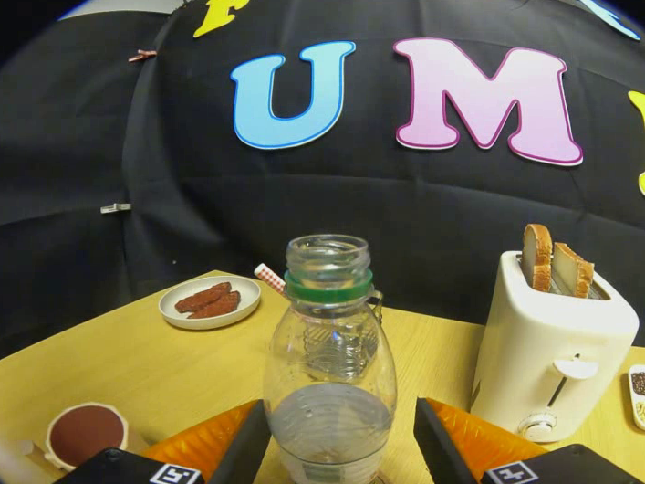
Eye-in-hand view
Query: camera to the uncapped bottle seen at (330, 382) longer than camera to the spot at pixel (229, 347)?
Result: no
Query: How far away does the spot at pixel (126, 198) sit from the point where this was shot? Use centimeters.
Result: Roughly 87 centimeters from the viewpoint.
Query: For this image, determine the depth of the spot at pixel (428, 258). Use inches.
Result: 21 inches, roughly.
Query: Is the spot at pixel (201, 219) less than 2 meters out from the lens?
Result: yes
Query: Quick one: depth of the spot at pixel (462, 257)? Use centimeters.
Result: 50 centimeters, roughly.
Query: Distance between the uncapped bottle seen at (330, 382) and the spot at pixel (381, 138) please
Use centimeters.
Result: That's roughly 53 centimeters.
